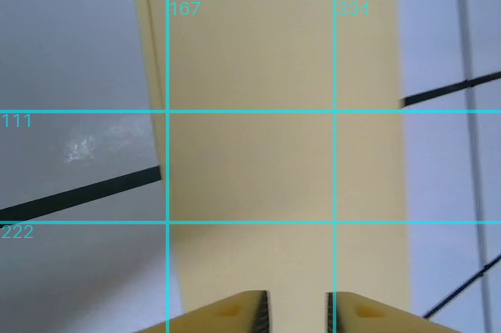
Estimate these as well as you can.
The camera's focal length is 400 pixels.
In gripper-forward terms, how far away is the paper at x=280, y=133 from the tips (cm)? 5.0 centimetres
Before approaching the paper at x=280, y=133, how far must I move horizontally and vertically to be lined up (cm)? left: 0.6 centimetres / up: 2.5 centimetres
